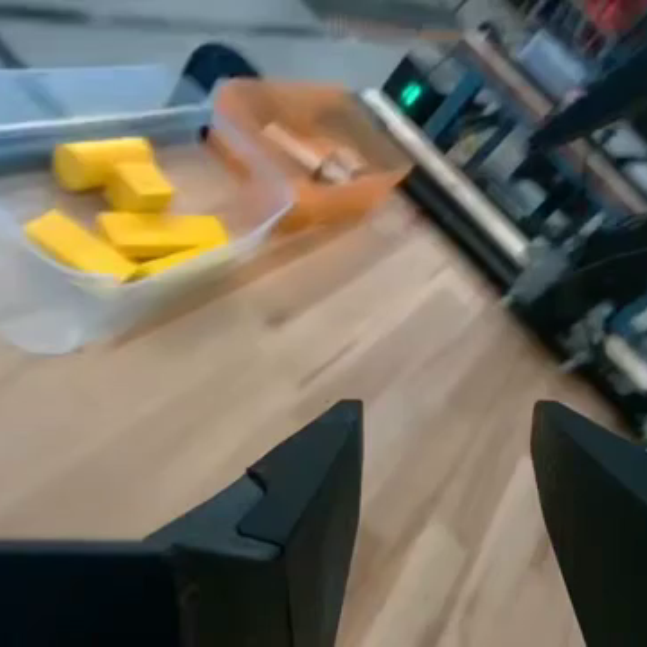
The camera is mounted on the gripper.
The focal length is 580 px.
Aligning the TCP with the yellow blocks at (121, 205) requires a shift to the left.
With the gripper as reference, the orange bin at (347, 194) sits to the left.
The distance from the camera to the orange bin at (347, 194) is 0.53 meters.
